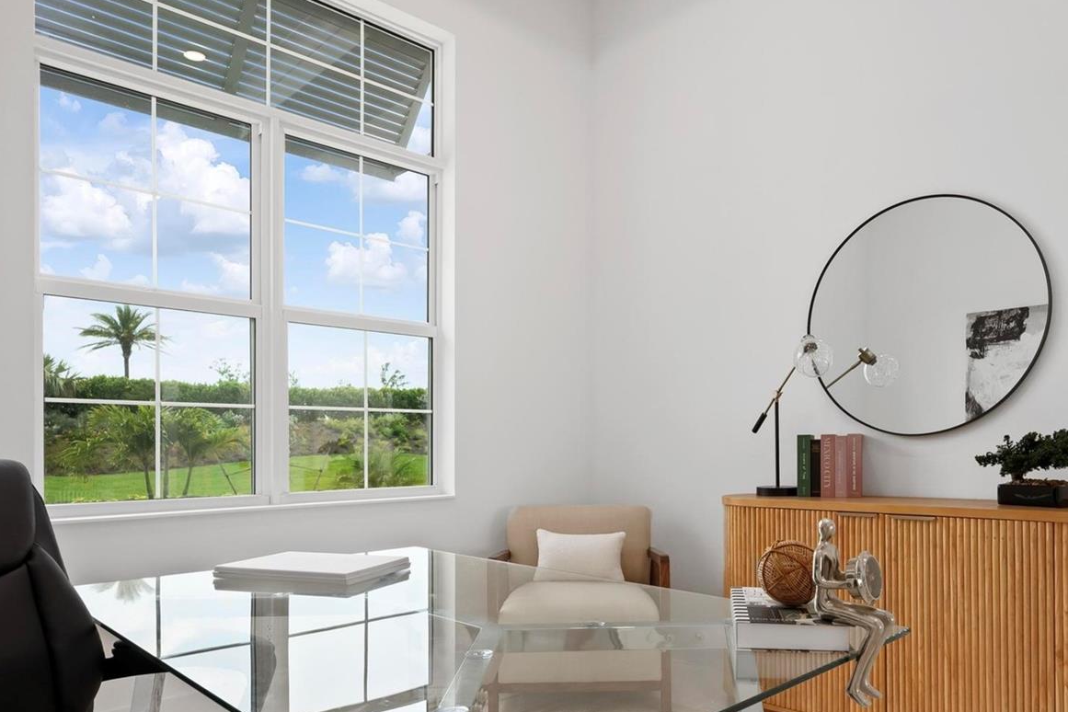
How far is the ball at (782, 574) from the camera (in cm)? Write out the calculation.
Opposite edges: (786, 540), (786, 607)
Actual span: about 10.8 cm
Span in pixels = 607 - 540 = 67 px
Focal length: about 740 px
Distance from the camera = focal length * actual span / span in pixels = 740 * 10.8 / 67 = 119.3 cm
